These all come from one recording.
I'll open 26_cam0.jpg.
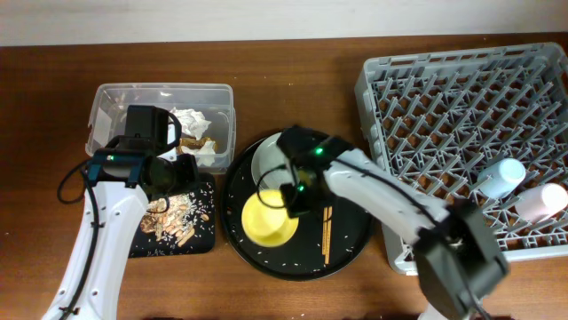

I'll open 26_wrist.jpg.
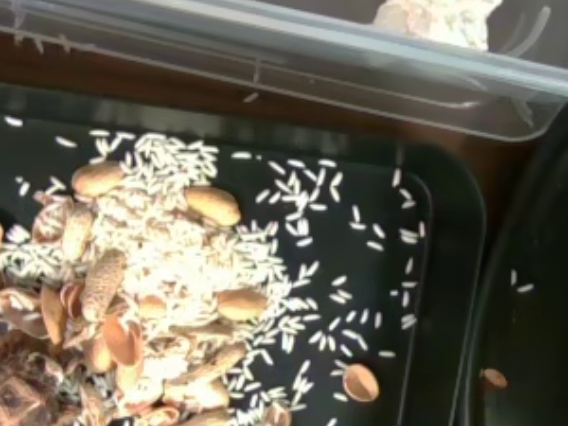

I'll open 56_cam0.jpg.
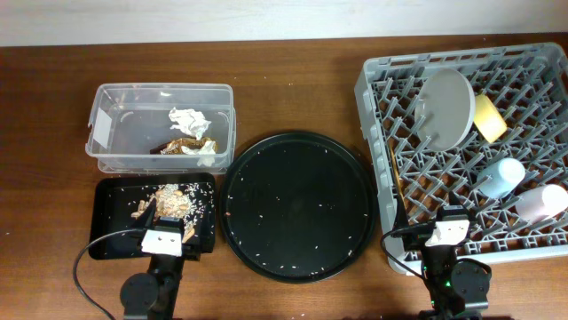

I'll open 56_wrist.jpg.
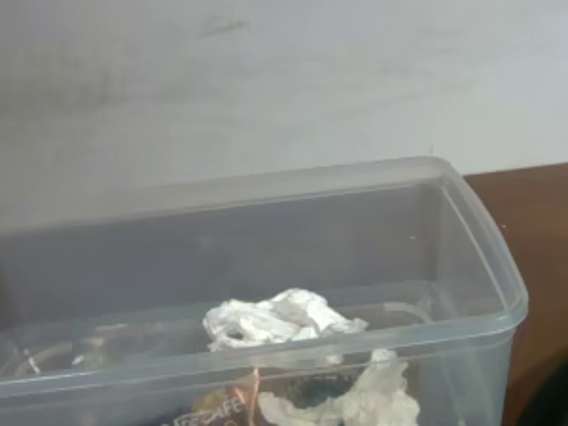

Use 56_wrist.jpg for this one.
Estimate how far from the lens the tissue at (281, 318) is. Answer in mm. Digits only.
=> 387
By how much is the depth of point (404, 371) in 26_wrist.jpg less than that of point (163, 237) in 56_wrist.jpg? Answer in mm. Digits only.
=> 180
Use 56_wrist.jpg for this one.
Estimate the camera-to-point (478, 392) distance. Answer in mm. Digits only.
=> 258
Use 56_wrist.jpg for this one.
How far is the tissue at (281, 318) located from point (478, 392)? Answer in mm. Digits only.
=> 156
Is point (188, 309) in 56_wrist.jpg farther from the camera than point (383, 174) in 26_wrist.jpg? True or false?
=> true
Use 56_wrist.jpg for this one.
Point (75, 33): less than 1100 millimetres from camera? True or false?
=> true
